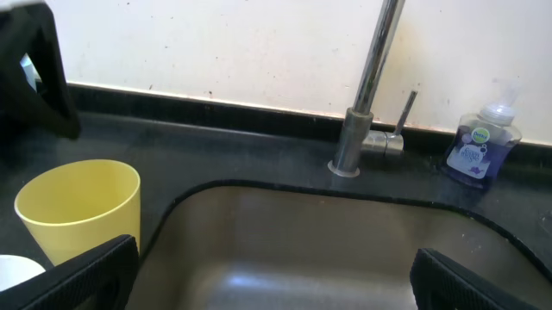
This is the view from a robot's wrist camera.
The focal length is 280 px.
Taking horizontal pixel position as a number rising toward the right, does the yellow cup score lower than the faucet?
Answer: Yes
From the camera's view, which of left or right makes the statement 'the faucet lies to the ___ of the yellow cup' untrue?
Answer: Left
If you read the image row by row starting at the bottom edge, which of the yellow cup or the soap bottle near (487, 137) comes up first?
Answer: The yellow cup
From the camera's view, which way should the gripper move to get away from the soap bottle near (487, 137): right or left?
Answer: Left
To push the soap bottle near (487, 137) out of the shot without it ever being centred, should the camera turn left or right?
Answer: Left
